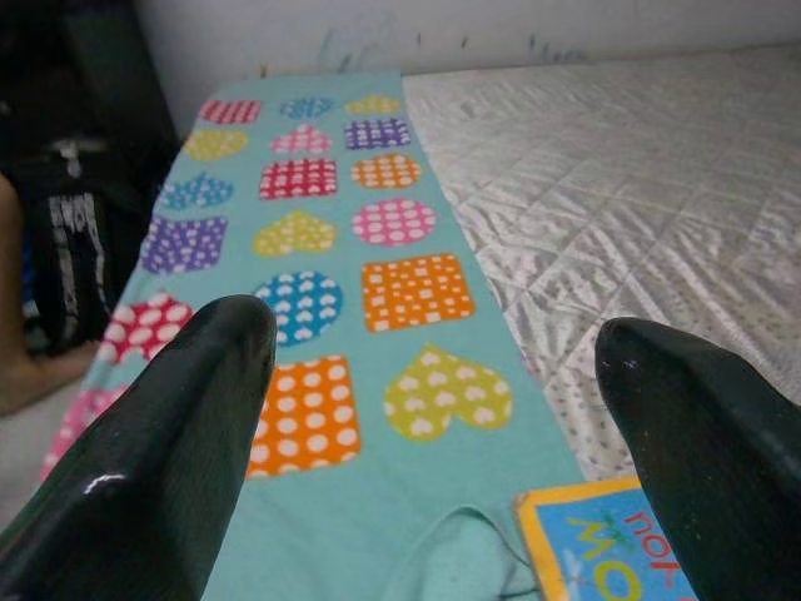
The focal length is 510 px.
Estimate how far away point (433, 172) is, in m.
0.901
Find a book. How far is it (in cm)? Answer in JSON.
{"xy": [596, 544], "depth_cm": 38.4}
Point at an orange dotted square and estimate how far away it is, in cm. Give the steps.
Position in the image: (421, 291)
Endpoints: (363, 298), (466, 286)
Span in the image = sqrt((466 - 363)^2 + (298 - 286)^2) = 104 px
Actual span ≈ 13.2 cm
Distance from the camera = focal length * actual span / span in the image = 510 * 13.2 / 104 = 64.7 cm
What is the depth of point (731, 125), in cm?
102.0
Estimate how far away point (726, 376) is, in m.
0.071
